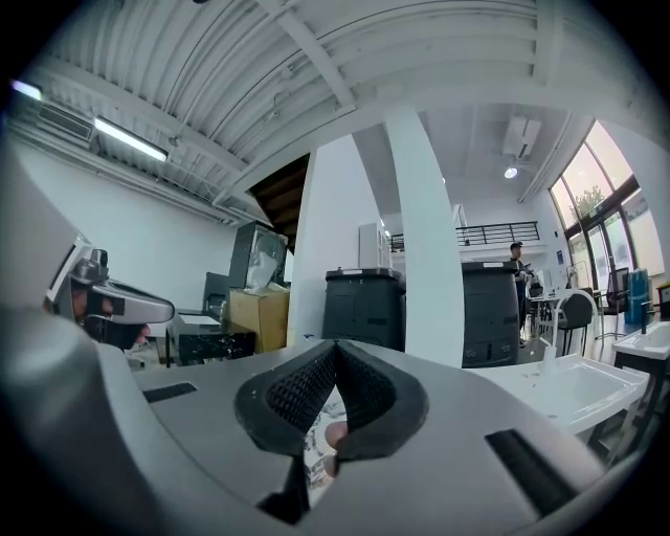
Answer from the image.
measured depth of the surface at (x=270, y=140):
159.0 centimetres.
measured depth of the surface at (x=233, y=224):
316.9 centimetres.
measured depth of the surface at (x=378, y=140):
322.5 centimetres.
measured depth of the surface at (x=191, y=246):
259.4 centimetres.
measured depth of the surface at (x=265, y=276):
185.9 centimetres.
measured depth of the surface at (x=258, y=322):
99.6 centimetres.
